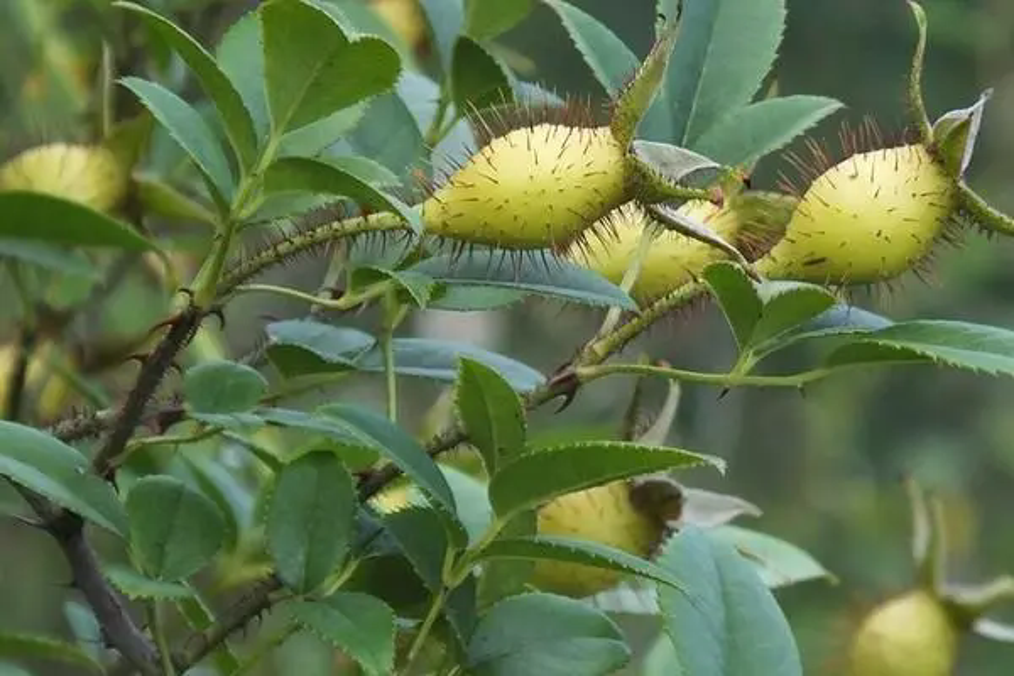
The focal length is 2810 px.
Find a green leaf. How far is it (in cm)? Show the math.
Position in the image: (580, 470)
Edge pixels: (490, 487), (719, 458)
Size in pixels = sqrt((719 - 490)**2 + (487 - 458)**2) = 231 px
Actual size ~ 3.4 cm
Distance = focal length * actual size / size in pixels = 2810 * 3.4 / 231 = 41.4 cm
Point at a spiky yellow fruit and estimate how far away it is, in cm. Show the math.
Position in the image: (531, 188)
Edge pixels: (423, 220), (624, 161)
Size in pixels = sqrt((624 - 423)**2 + (220 - 161)**2) = 209 px
Actual size ~ 3.2 cm
Distance = focal length * actual size / size in pixels = 2810 * 3.2 / 209 = 43.0 cm
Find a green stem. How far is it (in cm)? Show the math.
Position in the image: (697, 377)
Edge pixels: (575, 370), (835, 370)
Size in pixels = 835 - 575 = 260 px
Actual size ~ 4.1 cm
Distance = focal length * actual size / size in pixels = 2810 * 4.1 / 260 = 44.3 cm
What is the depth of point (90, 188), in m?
0.56
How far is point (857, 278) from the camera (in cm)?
44.4
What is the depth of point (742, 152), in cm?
47.3
